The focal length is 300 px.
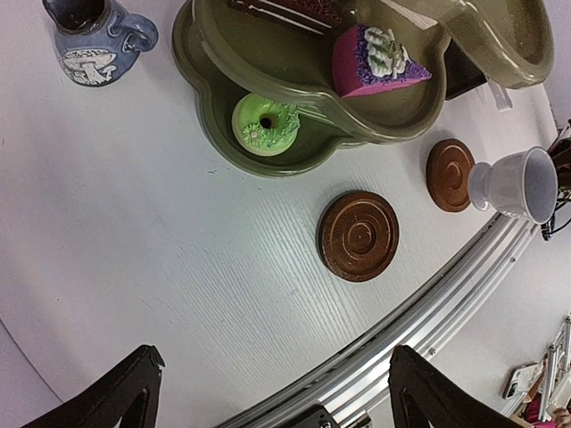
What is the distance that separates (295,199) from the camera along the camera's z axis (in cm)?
33.6

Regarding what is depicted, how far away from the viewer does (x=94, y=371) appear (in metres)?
0.28

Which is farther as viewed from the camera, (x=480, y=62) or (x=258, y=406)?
(x=258, y=406)

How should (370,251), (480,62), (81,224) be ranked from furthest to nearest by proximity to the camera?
(370,251), (81,224), (480,62)

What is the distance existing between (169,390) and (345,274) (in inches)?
10.03

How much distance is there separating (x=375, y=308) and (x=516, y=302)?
37.4 cm

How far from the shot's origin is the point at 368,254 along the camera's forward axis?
35.7cm

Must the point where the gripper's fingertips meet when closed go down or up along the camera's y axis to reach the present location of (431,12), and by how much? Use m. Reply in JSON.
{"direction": "up", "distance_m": 0.131}

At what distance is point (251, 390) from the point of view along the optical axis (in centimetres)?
33.1

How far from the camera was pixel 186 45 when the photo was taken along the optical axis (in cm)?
28.2

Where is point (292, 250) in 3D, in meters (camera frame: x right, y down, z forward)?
(0.017, 0.046, 0.338)

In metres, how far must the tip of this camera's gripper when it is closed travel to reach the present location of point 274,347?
0.27

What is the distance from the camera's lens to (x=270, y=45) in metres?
0.18

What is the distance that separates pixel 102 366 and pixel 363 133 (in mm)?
362

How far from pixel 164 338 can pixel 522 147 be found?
0.69 metres

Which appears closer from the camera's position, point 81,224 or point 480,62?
point 480,62

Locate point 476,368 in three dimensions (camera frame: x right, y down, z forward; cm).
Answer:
(38.5, 30.8, 44.1)

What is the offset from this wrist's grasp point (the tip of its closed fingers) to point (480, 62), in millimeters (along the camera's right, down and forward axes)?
(91, -118, 10)

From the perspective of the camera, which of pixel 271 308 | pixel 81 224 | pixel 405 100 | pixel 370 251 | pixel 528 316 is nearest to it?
pixel 405 100

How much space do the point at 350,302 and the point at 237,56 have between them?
0.31 metres

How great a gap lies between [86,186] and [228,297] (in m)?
0.19

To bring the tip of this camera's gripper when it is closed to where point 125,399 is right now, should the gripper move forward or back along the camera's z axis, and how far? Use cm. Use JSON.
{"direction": "back", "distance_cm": 2.6}

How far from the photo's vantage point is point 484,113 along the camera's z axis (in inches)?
16.81

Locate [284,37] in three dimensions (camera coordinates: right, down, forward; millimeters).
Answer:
(5, -119, 188)

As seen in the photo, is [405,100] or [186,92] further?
[186,92]

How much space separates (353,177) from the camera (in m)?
0.36

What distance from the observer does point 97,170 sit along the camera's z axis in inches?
10.88
